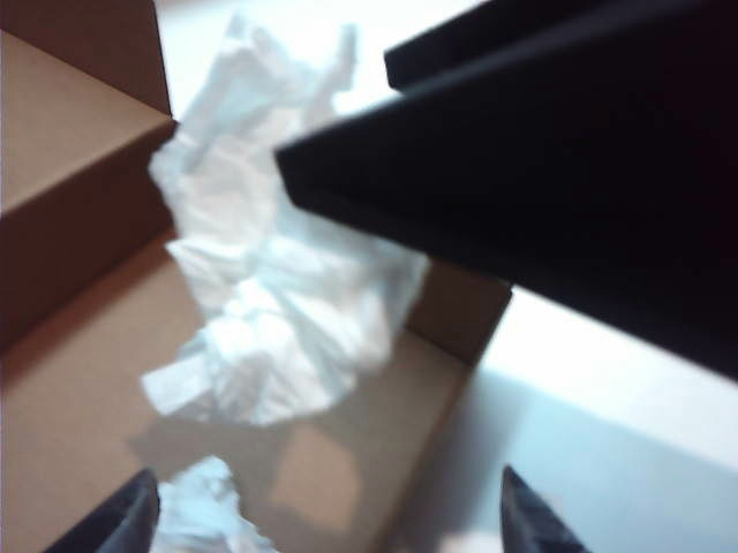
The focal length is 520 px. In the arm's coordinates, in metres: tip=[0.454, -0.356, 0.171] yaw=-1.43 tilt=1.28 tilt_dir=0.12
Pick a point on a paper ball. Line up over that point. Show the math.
Paper ball: at (278, 300)
Spot straight below the gripper: below the image
Gap right in the image ≈ -0.015 m
Gap up in the image ≈ 0.044 m
Image right, in the arm's axes = (cos(yaw), sin(yaw)) = (cos(-1.43), sin(-1.43)) = (0.140, -0.990)
Image up, in the arm's axes = (-sin(yaw), cos(yaw)) = (0.990, 0.140)
Move = gap right · image right + gap up · image up = -0.015 · (0.140, -0.990) + 0.044 · (0.990, 0.140) = (0.041, 0.021) m
Target = tip + move = (0.454, -0.356) + (0.041, 0.021) = (0.495, -0.335) m
Distance to move = √(0.041² + 0.021²) = 0.046 m
Already lined up (within 0.02 m)? 0.046 ≥ 0.02, so no
